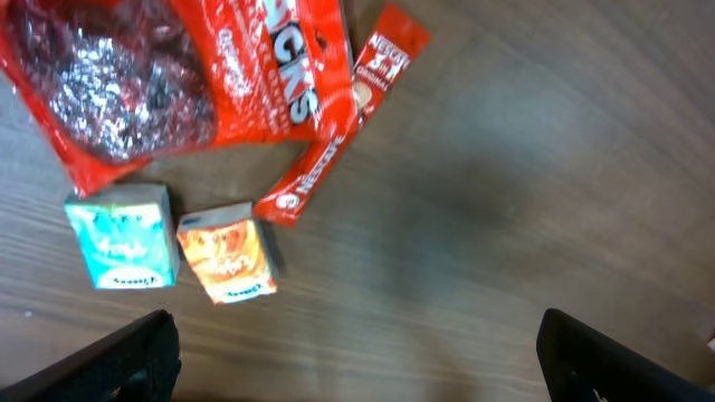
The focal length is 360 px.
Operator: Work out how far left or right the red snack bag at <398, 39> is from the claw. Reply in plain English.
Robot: Looks like 2.3 cm to the right.
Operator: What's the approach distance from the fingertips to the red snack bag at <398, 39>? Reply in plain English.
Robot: 15.5 cm ahead.
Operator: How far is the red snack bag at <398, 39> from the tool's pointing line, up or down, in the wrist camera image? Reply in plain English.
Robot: I'd say 6.4 cm up.
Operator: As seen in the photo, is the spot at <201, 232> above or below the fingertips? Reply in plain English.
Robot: In the photo, the spot at <201, 232> is above the fingertips.
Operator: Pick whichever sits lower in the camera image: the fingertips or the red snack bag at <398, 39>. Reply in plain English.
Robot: The fingertips are lower in the camera image.
